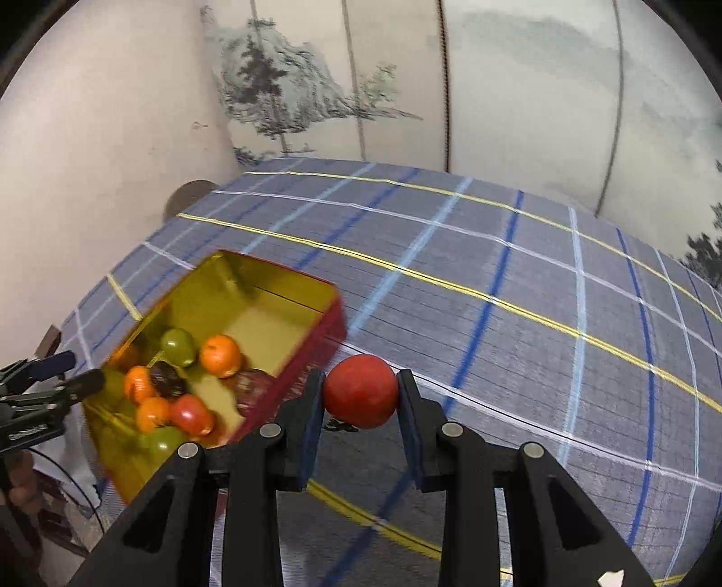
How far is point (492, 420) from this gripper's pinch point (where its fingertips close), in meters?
0.114

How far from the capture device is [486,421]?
0.173 m

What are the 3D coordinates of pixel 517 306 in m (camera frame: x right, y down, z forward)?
(0.155, -0.001, 0.240)

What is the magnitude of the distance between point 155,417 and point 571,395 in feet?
1.115

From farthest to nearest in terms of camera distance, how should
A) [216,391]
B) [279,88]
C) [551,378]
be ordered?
[279,88]
[216,391]
[551,378]

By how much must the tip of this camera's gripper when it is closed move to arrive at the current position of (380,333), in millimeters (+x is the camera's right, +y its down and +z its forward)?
(17, -14, 110)

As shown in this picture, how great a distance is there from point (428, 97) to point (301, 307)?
791 millimetres

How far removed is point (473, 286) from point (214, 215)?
0.476m

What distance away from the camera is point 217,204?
0.506 meters

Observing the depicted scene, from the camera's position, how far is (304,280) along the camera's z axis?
235 mm

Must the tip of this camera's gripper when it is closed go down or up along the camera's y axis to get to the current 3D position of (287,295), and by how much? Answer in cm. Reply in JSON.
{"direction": "up", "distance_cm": 4.8}

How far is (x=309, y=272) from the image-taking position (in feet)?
1.007

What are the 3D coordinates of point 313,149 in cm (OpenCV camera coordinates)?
(-22.9, -78.4, 120.7)

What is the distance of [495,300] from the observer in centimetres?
24.8

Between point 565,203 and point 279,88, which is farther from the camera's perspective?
point 279,88

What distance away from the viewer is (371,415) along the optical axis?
10.0cm

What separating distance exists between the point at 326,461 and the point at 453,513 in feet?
0.469

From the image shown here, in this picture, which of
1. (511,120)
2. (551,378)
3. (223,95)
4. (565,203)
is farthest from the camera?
(223,95)

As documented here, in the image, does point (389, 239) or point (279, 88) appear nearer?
point (389, 239)

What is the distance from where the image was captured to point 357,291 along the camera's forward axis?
278 mm

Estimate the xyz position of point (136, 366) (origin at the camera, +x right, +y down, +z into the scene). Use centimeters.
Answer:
(-21.3, 5.7, 19.7)

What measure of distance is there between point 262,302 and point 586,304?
35.4cm

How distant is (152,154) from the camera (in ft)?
3.610

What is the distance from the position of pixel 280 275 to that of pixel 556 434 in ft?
0.891

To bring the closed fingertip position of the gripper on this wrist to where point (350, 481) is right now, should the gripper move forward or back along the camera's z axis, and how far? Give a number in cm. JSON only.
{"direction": "forward", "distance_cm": 2.7}

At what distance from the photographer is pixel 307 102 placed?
1.020 meters

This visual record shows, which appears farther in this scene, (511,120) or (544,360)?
(511,120)
